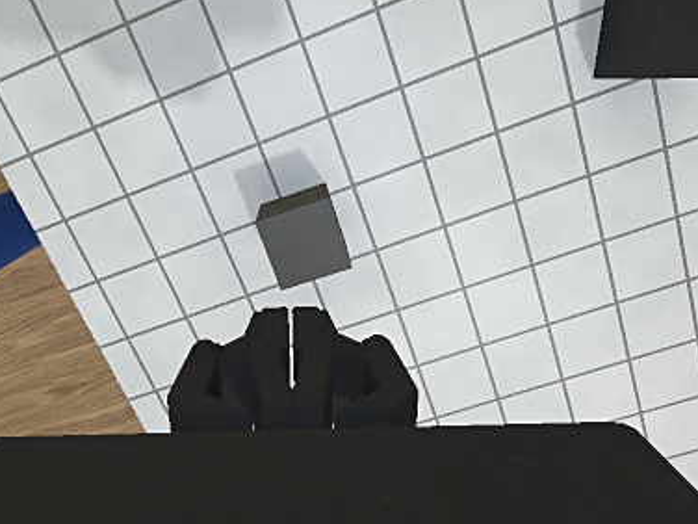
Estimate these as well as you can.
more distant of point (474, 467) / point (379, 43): point (379, 43)
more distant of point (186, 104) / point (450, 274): point (450, 274)
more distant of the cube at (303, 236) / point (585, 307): point (585, 307)
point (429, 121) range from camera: 29 centimeters
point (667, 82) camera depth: 30 centimeters
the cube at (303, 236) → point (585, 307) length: 19 centimeters
